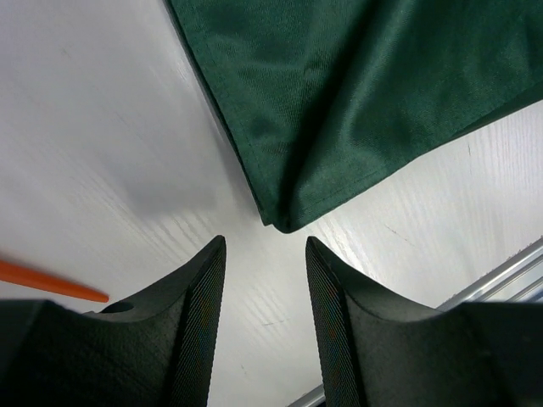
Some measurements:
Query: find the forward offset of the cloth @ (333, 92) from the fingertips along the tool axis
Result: approx. 6.0 centimeters
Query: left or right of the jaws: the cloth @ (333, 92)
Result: right
